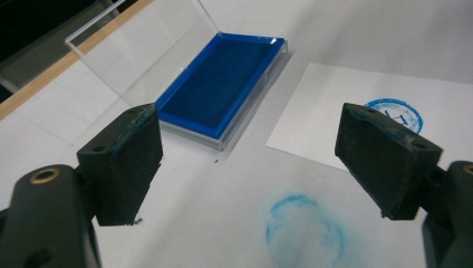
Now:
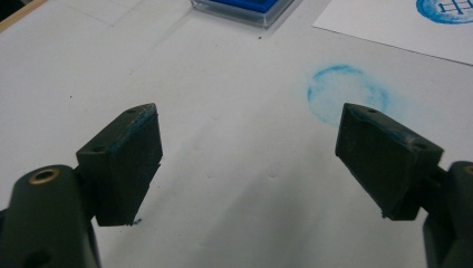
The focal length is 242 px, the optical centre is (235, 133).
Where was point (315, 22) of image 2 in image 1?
[267, 141]
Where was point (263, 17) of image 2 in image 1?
[218, 141]
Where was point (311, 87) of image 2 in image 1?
[269, 225]
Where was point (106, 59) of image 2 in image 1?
hidden
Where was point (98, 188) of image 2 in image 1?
on the gripper
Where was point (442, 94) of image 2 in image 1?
[393, 229]
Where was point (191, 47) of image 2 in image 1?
hidden
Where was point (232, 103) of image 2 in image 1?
[192, 248]
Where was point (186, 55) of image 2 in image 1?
hidden
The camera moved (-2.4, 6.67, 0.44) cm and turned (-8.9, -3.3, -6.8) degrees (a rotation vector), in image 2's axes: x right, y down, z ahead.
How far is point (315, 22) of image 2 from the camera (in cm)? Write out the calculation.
In image 1: (267, 141)
Lens distortion: small
With the camera's turn undone = (267, 141) rotated by (8.9, 3.3, 6.8) degrees = (283, 108)
Shift in y = 108 - 22 = 86 px
Pixels from centre = 108 - 133 = -25 px
Depth = (focal length * move down - pixels from centre * move ahead) / shift = (242 * 6.67 - (-25) * 0.44) / 86 = (1614.14 - (-11)) / 86 = 1625.14 / 86 = 18.9 cm
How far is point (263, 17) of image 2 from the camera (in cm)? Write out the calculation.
In image 1: (218, 141)
Lens distortion: small
With the camera's turn undone = (218, 141) rotated by (8.9, 3.3, 6.8) degrees = (233, 102)
Shift in y = 102 - 17 = 85 px
Pixels from centre = 102 - 133 = -31 px
Depth = (focal length * move down - pixels from centre * move ahead) / shift = (242 * 6.67 - (-31) * 0.44) / 85 = (1614.14 - (-13.64)) / 85 = 1627.78 / 85 = 19.2 cm
